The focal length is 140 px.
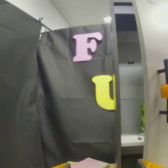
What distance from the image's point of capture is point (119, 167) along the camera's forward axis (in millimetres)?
454

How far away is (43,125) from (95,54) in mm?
900

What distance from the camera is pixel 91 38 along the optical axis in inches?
54.13

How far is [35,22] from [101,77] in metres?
1.035

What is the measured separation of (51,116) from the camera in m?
1.174

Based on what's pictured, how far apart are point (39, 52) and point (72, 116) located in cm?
79.0

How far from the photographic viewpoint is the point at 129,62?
803mm

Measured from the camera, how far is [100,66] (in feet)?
4.194

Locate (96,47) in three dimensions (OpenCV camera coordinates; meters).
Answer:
(0.119, -0.408, 1.337)

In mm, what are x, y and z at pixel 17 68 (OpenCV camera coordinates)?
(-565, -150, 1080)

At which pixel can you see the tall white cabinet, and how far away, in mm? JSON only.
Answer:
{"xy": [123, 62], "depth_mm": 808}

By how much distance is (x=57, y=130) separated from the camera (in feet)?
3.756

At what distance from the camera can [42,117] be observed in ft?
3.854

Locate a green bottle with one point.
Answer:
(142, 118)

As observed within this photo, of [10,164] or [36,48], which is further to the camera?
[36,48]

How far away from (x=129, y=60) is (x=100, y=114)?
0.574m

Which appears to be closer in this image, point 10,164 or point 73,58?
point 10,164

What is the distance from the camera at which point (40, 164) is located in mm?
985

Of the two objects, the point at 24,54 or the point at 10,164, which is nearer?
the point at 10,164
